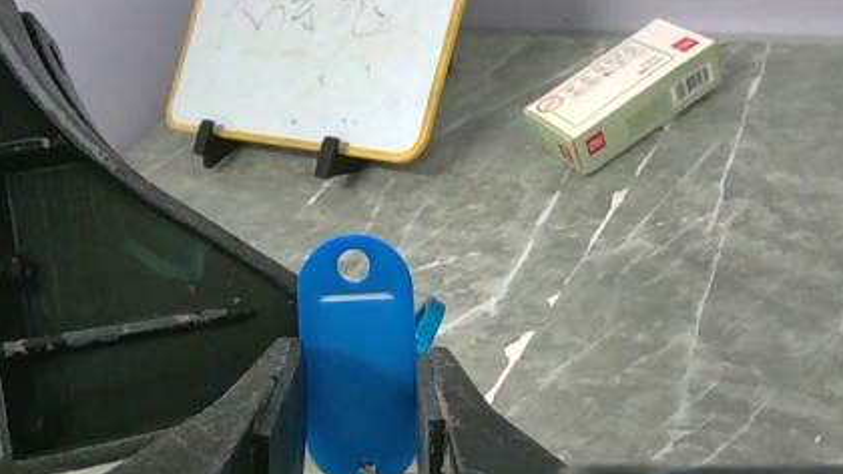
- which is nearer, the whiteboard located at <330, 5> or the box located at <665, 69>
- the box
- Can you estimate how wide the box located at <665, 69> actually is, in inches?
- 2.4in
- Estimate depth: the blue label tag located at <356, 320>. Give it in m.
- 0.148m
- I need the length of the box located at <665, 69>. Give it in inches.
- 4.6in
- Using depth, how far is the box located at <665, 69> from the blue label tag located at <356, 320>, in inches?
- 15.7in
